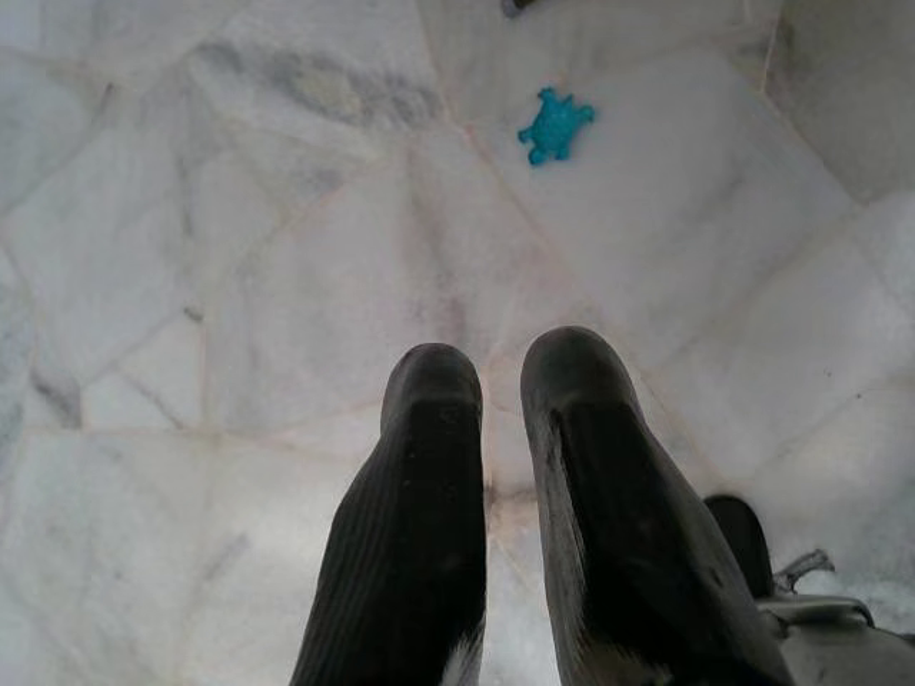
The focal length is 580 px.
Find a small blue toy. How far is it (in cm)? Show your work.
Pixel: (561, 120)
Edge pixels: (535, 164), (571, 96)
Span in the image = sqrt((571 - 535)^2 + (164 - 96)^2) = 77 px
Real span: about 8.9 cm
Distance = focal length * real span / span in the image = 580 * 8.9 / 77 = 67.0 cm
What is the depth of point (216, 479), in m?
0.756
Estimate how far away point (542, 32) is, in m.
0.707
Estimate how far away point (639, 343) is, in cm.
64.9
